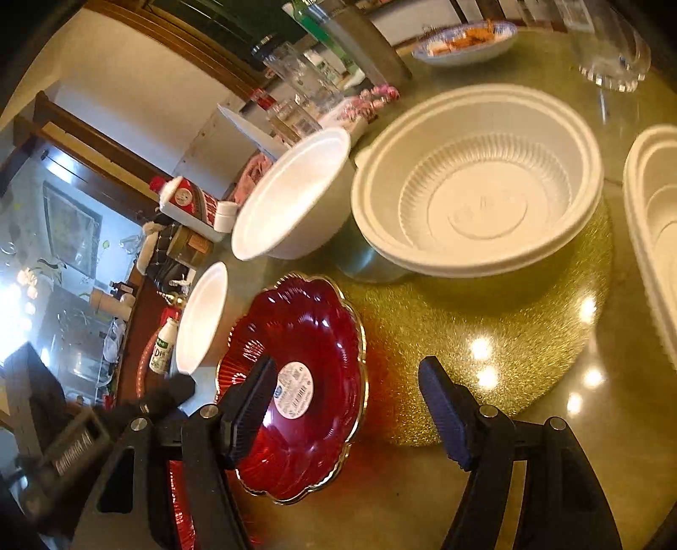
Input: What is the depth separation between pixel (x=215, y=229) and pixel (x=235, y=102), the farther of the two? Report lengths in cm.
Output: 74.9
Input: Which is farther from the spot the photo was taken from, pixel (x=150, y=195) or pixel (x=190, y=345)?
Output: pixel (x=150, y=195)
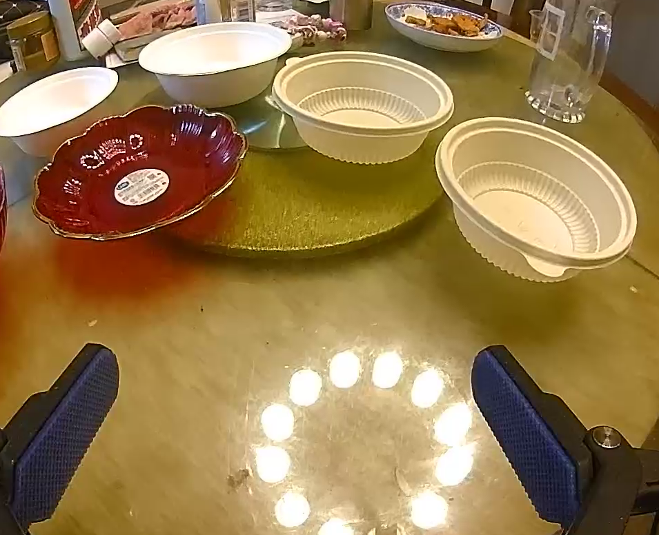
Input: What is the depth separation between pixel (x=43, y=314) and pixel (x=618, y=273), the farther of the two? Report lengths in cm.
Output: 5.5
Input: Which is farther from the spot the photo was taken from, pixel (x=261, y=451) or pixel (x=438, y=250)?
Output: pixel (x=438, y=250)
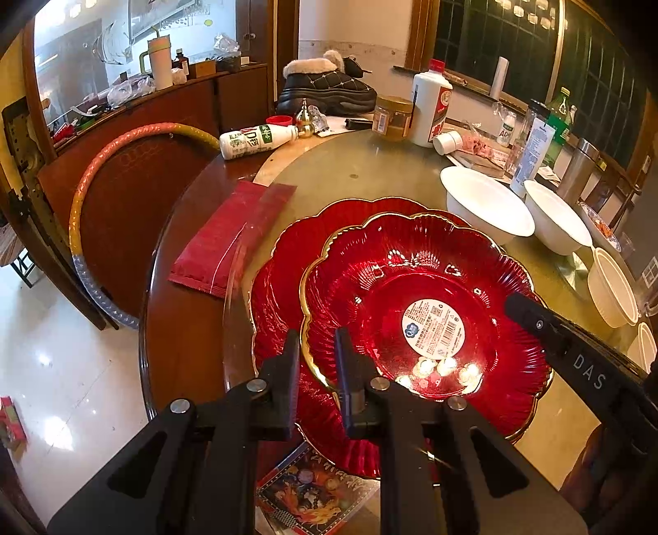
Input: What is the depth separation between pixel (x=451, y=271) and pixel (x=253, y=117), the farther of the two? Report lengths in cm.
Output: 106.4
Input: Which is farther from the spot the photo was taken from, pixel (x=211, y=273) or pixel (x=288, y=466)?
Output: pixel (x=211, y=273)
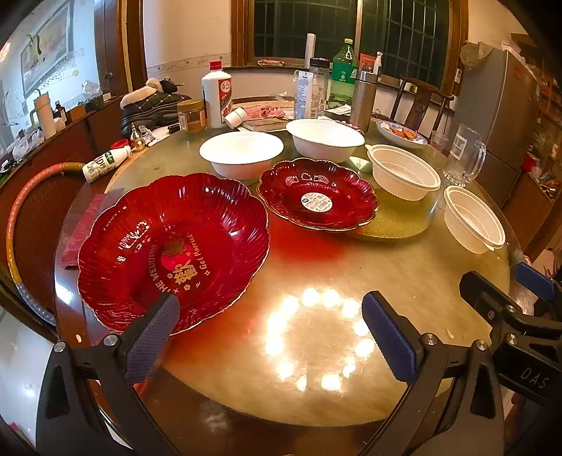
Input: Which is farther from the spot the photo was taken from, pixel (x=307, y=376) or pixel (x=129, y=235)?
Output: pixel (x=129, y=235)
